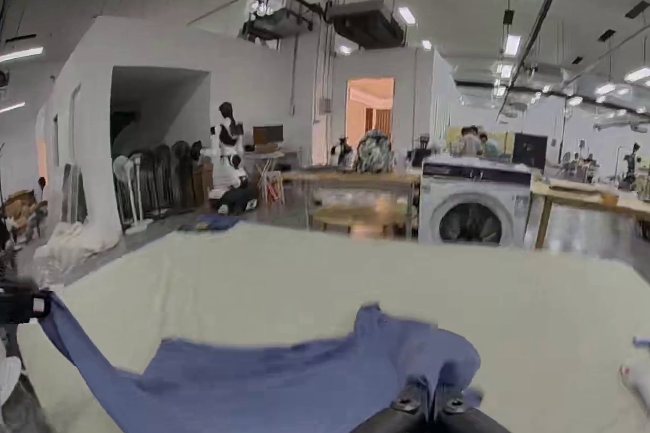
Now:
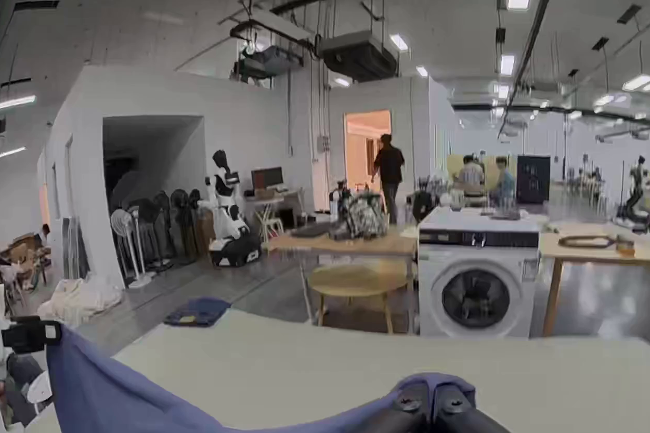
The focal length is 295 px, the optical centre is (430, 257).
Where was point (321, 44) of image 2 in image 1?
[332, 10]
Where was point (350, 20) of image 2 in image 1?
out of view
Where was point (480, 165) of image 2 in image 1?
[478, 135]
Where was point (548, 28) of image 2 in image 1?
[555, 14]
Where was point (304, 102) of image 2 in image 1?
[309, 65]
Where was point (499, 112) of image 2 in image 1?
[500, 91]
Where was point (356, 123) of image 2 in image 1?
[358, 91]
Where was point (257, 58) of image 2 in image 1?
[266, 20]
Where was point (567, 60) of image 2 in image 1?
[572, 47]
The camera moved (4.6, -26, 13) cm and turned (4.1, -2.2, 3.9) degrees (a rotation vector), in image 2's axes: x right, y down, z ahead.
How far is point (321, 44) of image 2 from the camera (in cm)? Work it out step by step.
In image 1: (332, 10)
Lens distortion: too large to triangulate
Estimated depth: about 422.5 cm
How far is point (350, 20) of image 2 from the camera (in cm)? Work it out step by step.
In image 1: out of view, so can't triangulate
Estimated depth: about 560.8 cm
